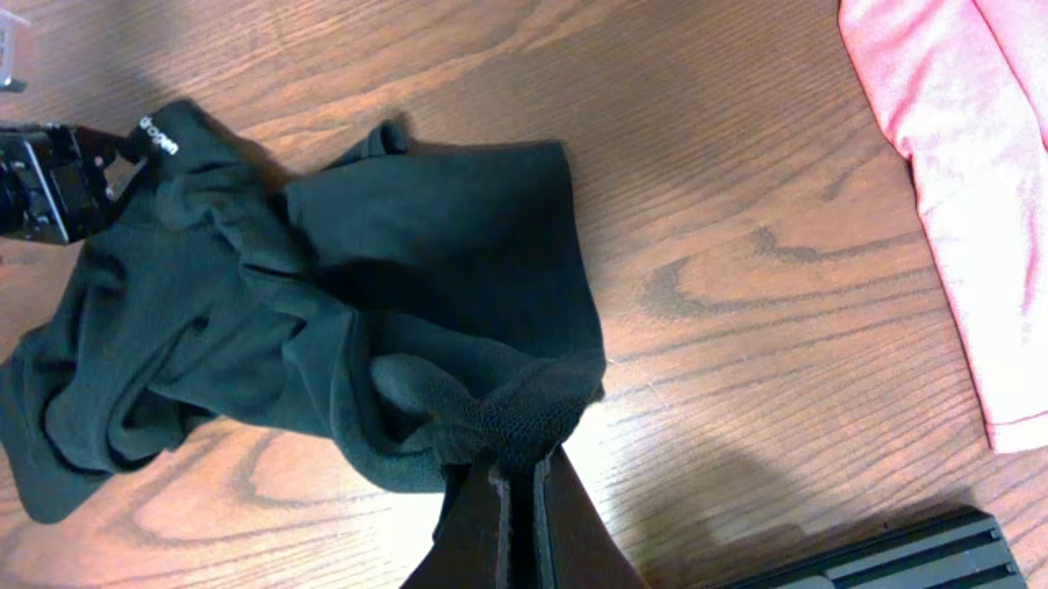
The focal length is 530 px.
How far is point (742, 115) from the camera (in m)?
0.36
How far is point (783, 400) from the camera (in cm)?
34.4
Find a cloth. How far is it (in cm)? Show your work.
Location: (438, 303)
Opposite edges: (55, 316), (583, 274)
Size in the image = √((583 − 55)² + (316 − 274)²) = 530 px
True size ≈ 37.3 cm
Distance from the camera = focal length × true size ÷ size in the image = 530 × 37.3 ÷ 530 = 37.3 cm
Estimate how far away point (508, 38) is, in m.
0.38
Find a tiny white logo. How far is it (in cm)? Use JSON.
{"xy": [161, 139], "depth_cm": 38.4}
